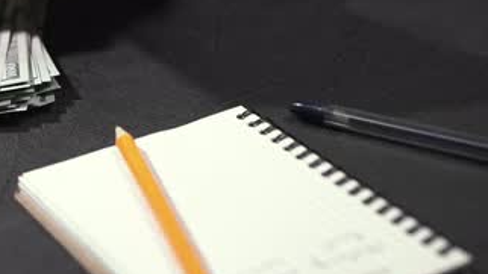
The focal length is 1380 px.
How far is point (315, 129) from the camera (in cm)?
56.5
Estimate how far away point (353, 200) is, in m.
0.502
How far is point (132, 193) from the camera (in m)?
0.515
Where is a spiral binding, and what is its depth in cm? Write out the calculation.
Pixel: (349, 183)
Endpoints: (241, 112), (450, 252)
Span in the image = √((450 - 241)² + (252 - 112)²) = 252 px
Real span ≈ 9.2 cm
Distance = focal length × real span / span in the image = 1380 × 9.2 / 252 = 50.4 cm
